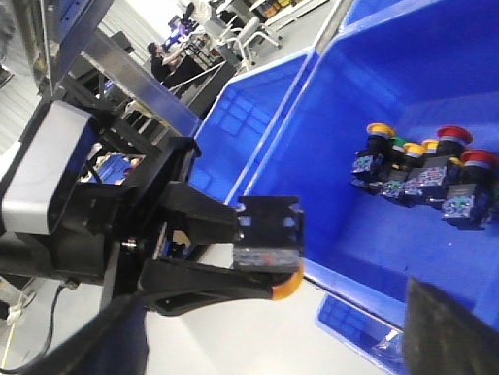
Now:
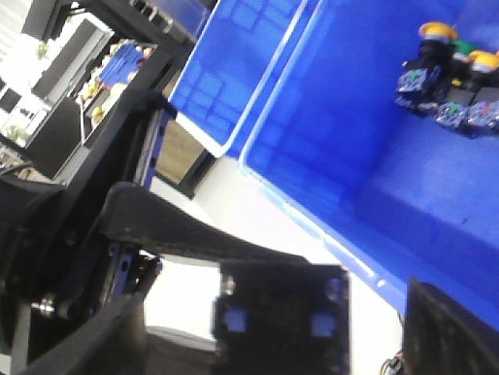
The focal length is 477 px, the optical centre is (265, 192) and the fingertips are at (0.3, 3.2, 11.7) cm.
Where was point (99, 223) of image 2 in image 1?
[159, 204]
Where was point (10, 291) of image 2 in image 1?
[112, 232]
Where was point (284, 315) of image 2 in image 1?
[270, 218]
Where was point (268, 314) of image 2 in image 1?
[261, 218]
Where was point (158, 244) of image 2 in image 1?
[195, 212]
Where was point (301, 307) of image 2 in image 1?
[278, 215]
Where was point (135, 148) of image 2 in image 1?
[176, 170]
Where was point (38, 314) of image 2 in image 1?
[125, 248]
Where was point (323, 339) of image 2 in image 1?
[289, 227]
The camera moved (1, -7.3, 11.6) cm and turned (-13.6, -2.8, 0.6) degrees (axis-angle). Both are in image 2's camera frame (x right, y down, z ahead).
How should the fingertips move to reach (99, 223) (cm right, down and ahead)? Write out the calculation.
Match in image 1: (159, 204)
Lens distortion: small
Corrected for the turn = (159, 204) rotated by (13.6, 2.8, -0.6) degrees = (181, 91)
Parallax in y = 91 - 223 = -132 px
Pixels from centre = 91 - 192 = -101 px
Depth = (focal length * move down - pixels from centre * move ahead) / parallax = (477 * (-7.3) - (-101) * 11.6) / (-132) = (-3482.1 - (-1171.6)) / (-132) = -2310.5 / (-132) = 17.5 cm
Right of the camera = (x - centre x) * depth / focal length = (99 - 265) * 17.5 / 477 = -6.1 cm
Down from the camera = (y - centre y) * depth / focal length = (223 - 192) * 17.5 / 477 = 1.1 cm
From the fingertips = (right, down, depth) - fingertips = (-6.1, 1.1, 17.5) - (0.3, 3.2, 11.7) = (-6.4, -2.1, 5.8) cm
Would closing now pinch that exact spot? no
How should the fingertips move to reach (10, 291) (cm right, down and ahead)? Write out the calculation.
Match in image 1: (112, 232)
Lens distortion: small
Corrected for the turn = (112, 232) rotated by (13.6, 2.8, -0.6) degrees = (136, 120)
Parallax in y = 120 - 291 = -171 px
Pixels from centre = 120 - 192 = -72 px
Depth = (focal length * move down - pixels from centre * move ahead) / parallax = (477 * (-7.3) - (-72) * 11.6) / (-171) = (-3482.1 - (-835.2)) / (-171) = -2646.9 / (-171) = 15.5 cm
Right of the camera = (x - centre x) * depth / focal length = (10 - 265) * 15.5 / 477 = -8.3 cm
Down from the camera = (y - centre y) * depth / focal length = (291 - 192) * 15.5 / 477 = 3.2 cm
From the fingertips = (right, down, depth) - fingertips = (-8.3, 3.2, 15.5) - (0.3, 3.2, 11.7) = (-8.6, 0.0, 3.8) cm
Would closing now pinch that exact spot? no
